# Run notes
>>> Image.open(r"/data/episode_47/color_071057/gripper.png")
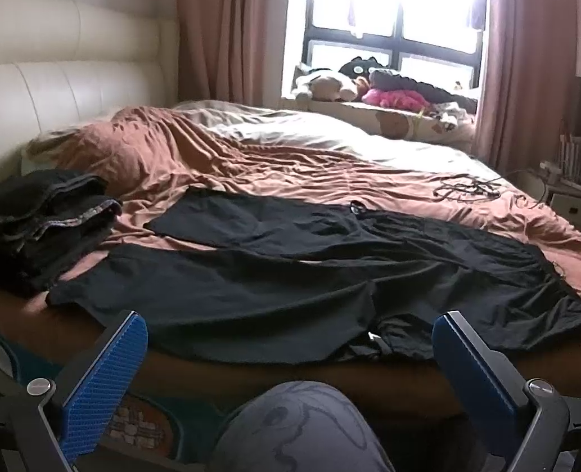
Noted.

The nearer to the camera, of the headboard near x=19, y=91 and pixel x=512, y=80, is the headboard near x=19, y=91.
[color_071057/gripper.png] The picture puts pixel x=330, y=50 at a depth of eight feet.
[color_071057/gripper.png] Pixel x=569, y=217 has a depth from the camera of five feet.
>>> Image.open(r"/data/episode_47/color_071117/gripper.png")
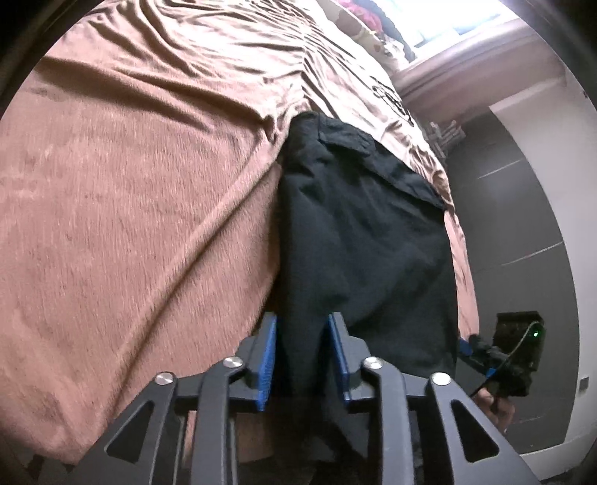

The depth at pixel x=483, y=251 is four feet.
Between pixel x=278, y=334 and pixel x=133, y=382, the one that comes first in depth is pixel x=133, y=382.
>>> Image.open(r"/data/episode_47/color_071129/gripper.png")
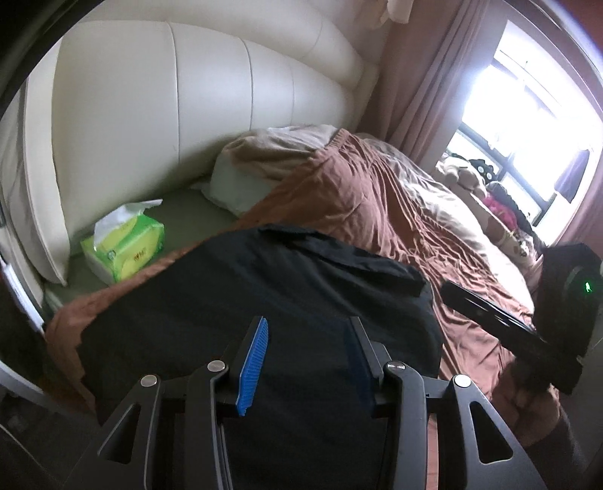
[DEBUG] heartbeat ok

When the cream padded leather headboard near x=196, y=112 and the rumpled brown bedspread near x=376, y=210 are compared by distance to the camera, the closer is the cream padded leather headboard.
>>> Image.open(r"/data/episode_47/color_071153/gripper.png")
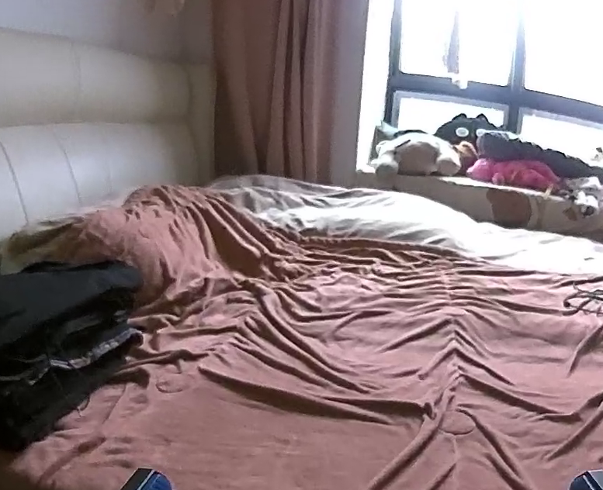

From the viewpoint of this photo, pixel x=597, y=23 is seven feet away.
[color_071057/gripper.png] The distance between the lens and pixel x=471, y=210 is three feet.
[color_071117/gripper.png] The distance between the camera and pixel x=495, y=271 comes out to four feet.
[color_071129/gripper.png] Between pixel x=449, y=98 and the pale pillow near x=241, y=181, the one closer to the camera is the pale pillow near x=241, y=181.
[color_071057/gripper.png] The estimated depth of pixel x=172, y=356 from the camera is one foot.
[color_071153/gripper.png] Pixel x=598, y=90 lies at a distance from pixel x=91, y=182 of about nine feet.
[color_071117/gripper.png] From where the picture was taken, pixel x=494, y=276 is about four feet away.
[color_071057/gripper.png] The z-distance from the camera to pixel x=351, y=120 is six feet.
